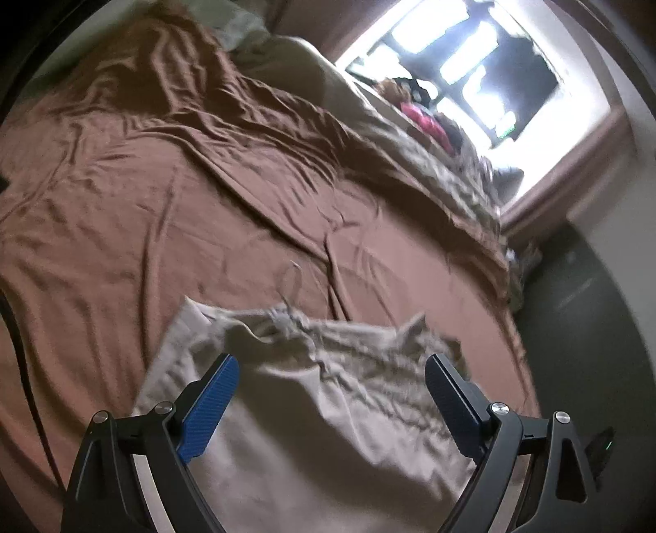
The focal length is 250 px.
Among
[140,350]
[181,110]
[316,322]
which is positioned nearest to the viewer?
[140,350]

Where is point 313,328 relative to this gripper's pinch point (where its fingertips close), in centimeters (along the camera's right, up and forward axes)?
(-1.7, -1.2, 13.0)

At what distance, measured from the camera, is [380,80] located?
1.33m

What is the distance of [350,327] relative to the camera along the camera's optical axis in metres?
0.29

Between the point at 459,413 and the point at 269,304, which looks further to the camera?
the point at 269,304

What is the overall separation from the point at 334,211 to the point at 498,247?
85.1 cm

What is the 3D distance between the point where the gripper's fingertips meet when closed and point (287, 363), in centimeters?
8.6

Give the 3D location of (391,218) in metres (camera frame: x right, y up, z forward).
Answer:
(0.149, 0.160, 0.597)

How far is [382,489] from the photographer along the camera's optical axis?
18.1 cm

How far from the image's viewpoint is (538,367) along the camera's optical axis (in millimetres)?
1195

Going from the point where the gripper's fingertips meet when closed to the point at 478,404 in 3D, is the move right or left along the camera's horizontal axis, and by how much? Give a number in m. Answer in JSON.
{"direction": "right", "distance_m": 0.050}

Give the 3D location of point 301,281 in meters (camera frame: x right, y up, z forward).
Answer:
(-0.036, 0.002, 0.312)

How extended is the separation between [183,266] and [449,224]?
738 millimetres

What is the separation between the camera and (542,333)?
4.185 feet

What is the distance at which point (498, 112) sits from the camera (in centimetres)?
135.2

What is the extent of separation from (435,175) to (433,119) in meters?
0.84

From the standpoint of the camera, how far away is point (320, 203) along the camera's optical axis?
449 mm

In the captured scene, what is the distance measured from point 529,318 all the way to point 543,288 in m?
0.25

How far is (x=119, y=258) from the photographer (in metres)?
0.18

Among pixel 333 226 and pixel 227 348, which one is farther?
pixel 333 226

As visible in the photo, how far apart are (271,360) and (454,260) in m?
0.69

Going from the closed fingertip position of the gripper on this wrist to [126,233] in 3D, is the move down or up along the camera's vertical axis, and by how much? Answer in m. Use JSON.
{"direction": "up", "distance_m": 0.087}

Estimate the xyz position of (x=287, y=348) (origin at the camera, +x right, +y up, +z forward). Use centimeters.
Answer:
(-3.6, -5.5, 20.7)

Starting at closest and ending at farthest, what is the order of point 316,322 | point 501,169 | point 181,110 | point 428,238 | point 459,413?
1. point 459,413
2. point 316,322
3. point 181,110
4. point 428,238
5. point 501,169

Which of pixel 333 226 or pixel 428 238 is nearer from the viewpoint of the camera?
pixel 333 226

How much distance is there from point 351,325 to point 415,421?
143 mm

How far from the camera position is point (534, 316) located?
1387 mm
